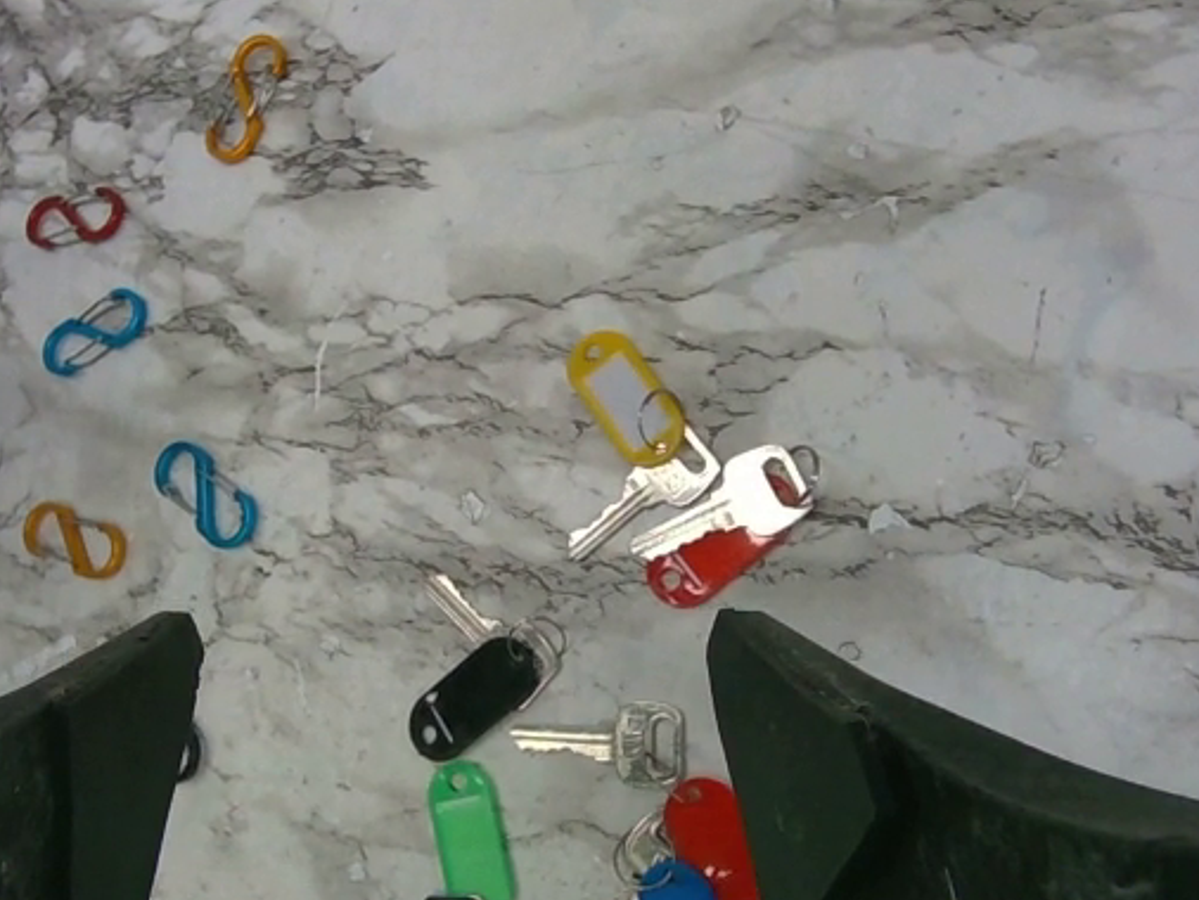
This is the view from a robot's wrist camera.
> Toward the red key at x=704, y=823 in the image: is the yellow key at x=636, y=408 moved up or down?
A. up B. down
B
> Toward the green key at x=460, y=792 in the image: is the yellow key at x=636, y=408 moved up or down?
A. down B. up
A
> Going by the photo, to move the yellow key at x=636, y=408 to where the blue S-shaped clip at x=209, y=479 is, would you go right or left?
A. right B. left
B
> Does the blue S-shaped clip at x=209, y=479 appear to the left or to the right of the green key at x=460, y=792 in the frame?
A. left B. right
A
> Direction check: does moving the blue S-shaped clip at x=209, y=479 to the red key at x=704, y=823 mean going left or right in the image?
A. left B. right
B
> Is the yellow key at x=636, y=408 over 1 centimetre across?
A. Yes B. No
A
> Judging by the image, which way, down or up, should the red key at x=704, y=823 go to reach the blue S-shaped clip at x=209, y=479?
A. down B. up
B
